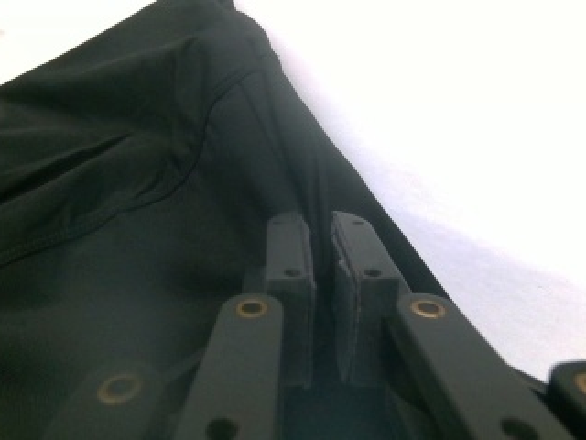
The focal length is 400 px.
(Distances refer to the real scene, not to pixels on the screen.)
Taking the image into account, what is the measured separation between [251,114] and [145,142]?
54 millimetres

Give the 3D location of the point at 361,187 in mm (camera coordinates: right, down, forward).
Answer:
(25, -12, 148)

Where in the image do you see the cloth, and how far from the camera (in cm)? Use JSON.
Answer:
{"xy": [77, 209], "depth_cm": 17.7}

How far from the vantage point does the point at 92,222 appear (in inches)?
6.80

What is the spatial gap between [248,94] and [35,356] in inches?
5.33

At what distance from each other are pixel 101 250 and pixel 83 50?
135 mm

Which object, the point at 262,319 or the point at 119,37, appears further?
the point at 119,37

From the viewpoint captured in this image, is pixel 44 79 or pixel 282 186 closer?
pixel 282 186

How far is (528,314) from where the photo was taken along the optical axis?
14.2 centimetres

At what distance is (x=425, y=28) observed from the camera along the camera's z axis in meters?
0.216

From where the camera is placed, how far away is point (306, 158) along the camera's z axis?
158 millimetres

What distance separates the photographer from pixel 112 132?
196 mm

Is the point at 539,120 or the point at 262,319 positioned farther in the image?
the point at 539,120

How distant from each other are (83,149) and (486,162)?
0.186m

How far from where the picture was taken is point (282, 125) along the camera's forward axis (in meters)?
0.168

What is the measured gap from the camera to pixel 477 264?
15.3 centimetres

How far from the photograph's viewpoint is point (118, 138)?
0.631 feet

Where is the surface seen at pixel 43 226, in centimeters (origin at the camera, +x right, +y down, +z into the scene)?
(-11.3, 0.3, 17.5)
